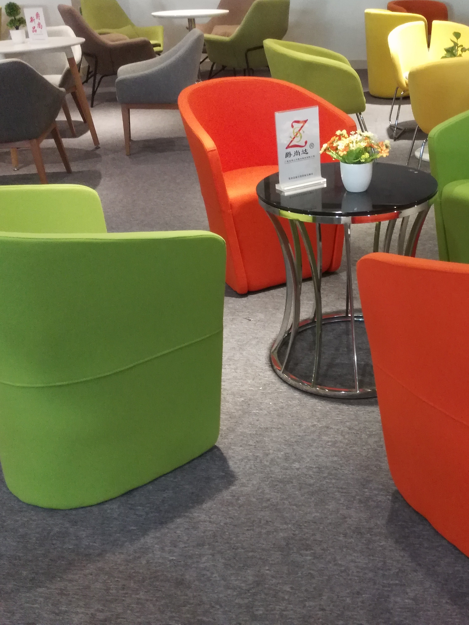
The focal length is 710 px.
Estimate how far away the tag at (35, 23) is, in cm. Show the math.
Edges: (32, 7), (38, 40)
Actual span ≈ 22.3 cm
Span in the image = √((38 − 32)² + (40 − 7)²) = 34 px
Distance = focal length × actual span / span in the image = 710 × 22.3 / 34 = 465.7 cm
